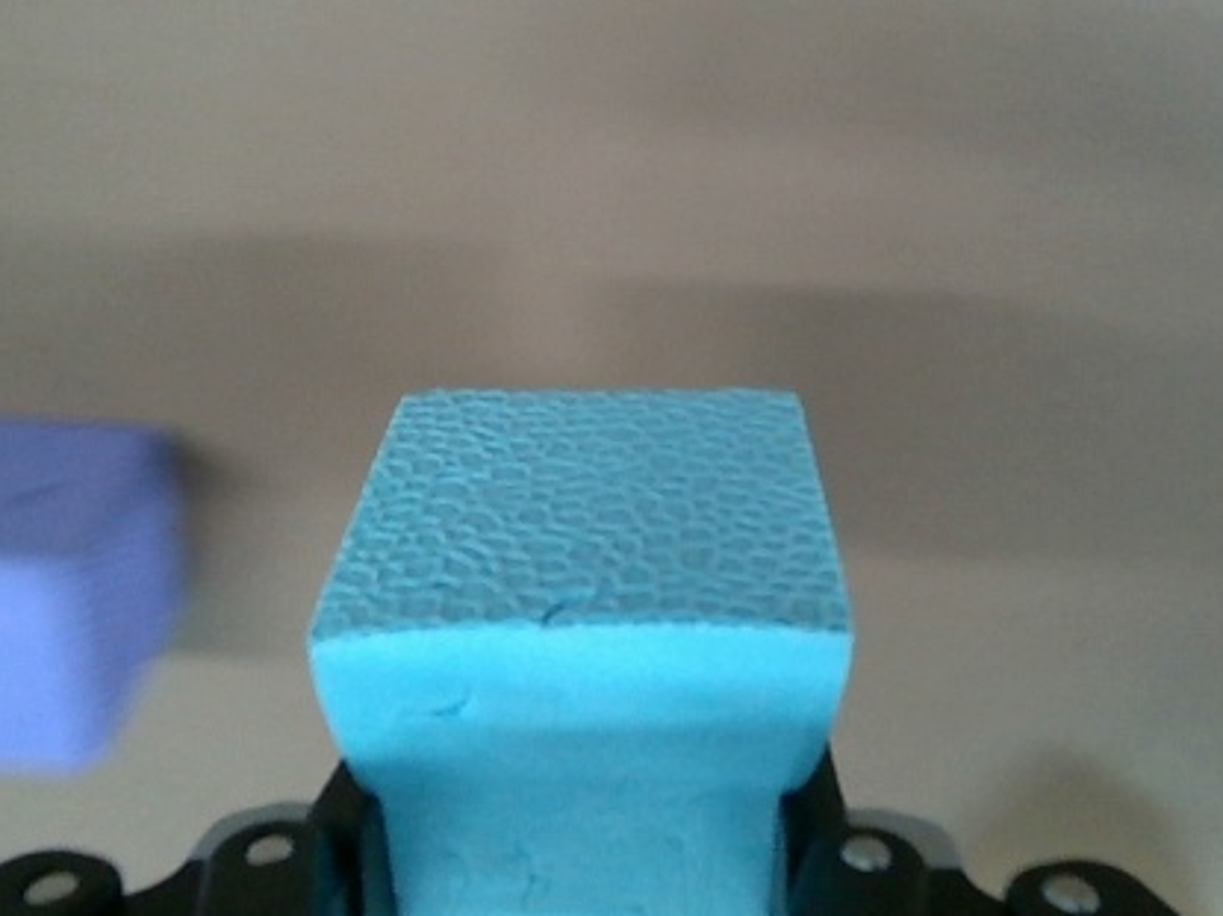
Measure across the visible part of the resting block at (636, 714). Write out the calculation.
True span ≈ 5.4 cm
Endpoints: (325, 714), (832, 714)
Span in pixels = 832 − 325 = 507 px
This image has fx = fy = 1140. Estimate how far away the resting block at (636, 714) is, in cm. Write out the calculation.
Distance from the camera = focal length × true span / span in pixels = 1140 × 5.4 / 507 = 12.1 cm
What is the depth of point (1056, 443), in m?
0.307
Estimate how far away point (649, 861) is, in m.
0.128
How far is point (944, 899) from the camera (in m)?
0.113
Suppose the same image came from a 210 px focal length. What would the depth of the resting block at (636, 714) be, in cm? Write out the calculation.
Distance from the camera = focal length × true span / span in pixels = 210 × 5.4 / 507 = 2.2 cm
